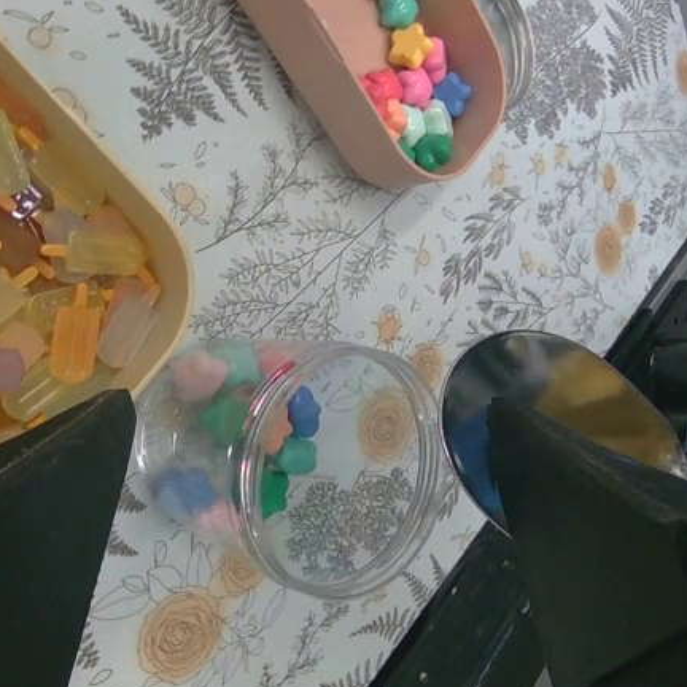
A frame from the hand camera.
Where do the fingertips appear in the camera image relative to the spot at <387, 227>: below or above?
Below
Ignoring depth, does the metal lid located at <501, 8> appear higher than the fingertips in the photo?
Yes
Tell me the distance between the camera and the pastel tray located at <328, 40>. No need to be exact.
26 centimetres
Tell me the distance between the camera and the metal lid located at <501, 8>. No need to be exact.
40 centimetres
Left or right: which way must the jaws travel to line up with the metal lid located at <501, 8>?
Right
